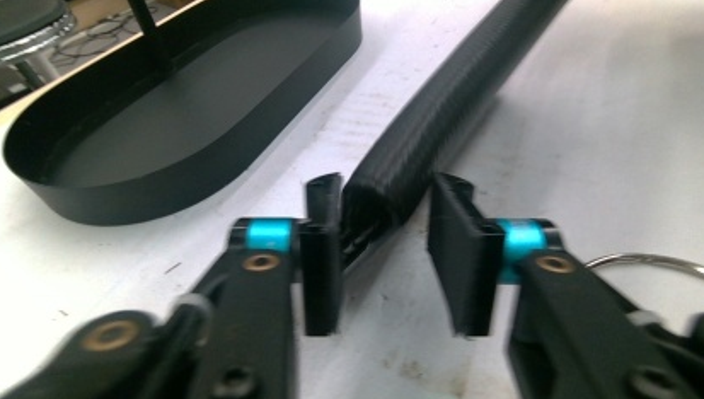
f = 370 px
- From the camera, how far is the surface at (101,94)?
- 11.0 inches
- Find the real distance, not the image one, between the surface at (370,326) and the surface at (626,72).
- 10.0 inches
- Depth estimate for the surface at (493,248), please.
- 3.2 inches
